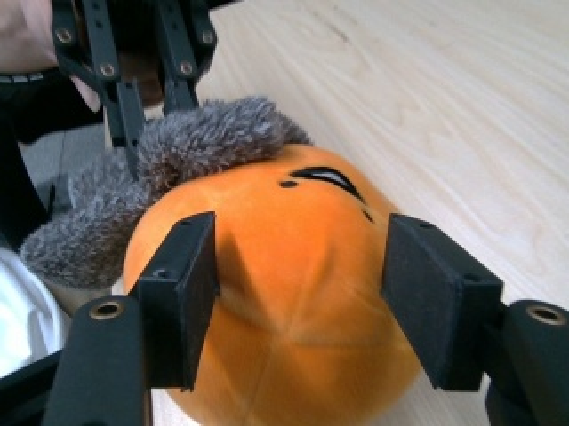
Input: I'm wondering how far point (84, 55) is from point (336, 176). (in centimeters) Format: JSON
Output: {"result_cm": 13.0}
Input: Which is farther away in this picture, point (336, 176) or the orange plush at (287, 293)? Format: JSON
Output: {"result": "point (336, 176)"}
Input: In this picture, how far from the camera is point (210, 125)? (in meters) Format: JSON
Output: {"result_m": 0.144}
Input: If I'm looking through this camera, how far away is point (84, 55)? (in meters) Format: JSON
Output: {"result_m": 0.172}
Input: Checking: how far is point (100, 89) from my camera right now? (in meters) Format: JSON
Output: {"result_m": 0.162}
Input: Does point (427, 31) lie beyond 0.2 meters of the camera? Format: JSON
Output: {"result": true}
